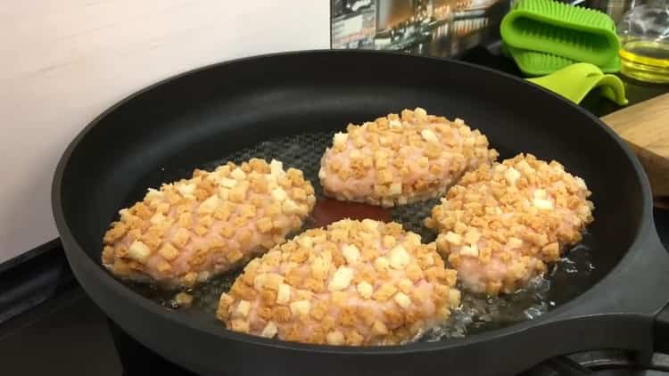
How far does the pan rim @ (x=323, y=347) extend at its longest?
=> 26.2 centimeters
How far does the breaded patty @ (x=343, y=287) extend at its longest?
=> 11.7 centimeters
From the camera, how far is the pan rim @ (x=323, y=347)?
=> 46.9 centimeters
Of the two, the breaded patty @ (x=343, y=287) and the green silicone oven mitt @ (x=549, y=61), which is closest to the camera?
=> the breaded patty
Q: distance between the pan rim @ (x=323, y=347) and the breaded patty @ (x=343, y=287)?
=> 7.9 centimeters
